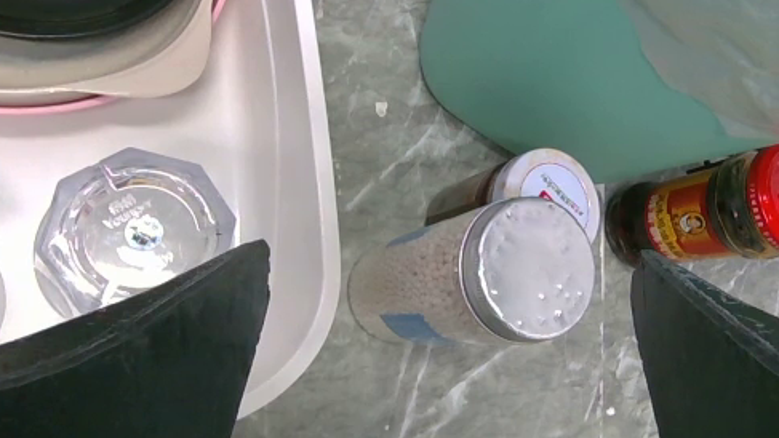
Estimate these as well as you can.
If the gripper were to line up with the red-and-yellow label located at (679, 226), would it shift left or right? right
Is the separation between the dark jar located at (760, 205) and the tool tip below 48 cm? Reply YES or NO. YES.
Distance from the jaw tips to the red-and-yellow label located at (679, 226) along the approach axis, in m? 0.158
